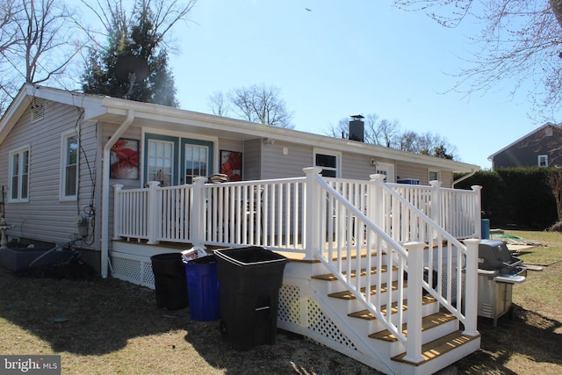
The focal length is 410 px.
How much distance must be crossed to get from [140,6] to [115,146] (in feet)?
64.4

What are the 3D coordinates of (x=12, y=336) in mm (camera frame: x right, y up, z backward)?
(-2718, -1512, -4184)

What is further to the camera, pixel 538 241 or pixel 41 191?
pixel 538 241

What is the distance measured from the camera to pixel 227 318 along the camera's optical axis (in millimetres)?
4047

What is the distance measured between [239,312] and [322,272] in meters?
0.99

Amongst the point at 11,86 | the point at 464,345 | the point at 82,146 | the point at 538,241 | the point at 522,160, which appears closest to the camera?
the point at 464,345

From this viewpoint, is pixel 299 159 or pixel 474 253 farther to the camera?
pixel 299 159

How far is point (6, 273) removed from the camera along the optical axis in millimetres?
7410

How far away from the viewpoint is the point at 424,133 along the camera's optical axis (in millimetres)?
44250

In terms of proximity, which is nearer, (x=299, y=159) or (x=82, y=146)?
(x=82, y=146)

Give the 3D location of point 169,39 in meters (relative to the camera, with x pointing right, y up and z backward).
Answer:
(-6.61, 8.78, -24.58)

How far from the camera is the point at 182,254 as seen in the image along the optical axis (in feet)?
17.4

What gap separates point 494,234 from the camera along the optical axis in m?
14.0

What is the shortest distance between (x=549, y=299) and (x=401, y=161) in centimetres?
641

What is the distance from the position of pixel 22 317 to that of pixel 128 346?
5.68 feet

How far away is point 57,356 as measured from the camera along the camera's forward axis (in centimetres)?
371

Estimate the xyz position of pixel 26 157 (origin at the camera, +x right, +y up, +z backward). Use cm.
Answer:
(-648, 76, -1052)

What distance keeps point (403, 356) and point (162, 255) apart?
11.1 feet

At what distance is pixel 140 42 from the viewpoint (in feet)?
77.3

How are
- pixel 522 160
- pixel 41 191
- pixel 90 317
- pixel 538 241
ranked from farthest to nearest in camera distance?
pixel 522 160 > pixel 538 241 > pixel 41 191 > pixel 90 317

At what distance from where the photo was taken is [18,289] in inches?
245

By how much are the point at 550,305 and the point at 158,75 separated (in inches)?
876

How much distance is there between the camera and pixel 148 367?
360 centimetres
